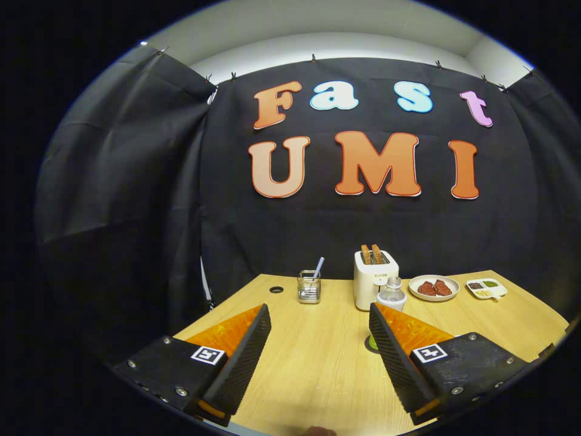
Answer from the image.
Question: how far away is the round plate at column 434, row 287 from the camera in this shot
Answer: The camera is 20.1 inches from the round plate at column 434, row 287.

Question: Give me the depth of the striped straw at column 318, row 267.
Answer: Maybe 25.6 inches.

Question: Distance from camera: which is greater, the wooden table at column 322, row 358 or the white toaster at column 374, row 280?
Answer: the white toaster

